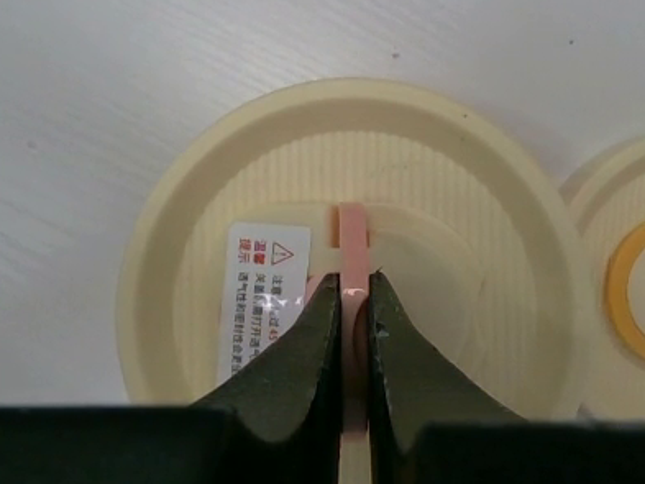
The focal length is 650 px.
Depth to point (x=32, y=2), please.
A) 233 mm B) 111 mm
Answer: A
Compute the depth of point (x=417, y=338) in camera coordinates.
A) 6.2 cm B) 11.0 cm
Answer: B
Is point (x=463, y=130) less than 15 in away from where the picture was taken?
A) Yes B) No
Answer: A
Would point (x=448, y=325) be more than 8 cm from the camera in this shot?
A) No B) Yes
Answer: B
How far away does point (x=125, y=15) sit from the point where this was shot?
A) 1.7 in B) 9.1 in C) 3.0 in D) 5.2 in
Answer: B
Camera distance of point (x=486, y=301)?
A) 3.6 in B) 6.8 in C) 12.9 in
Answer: B
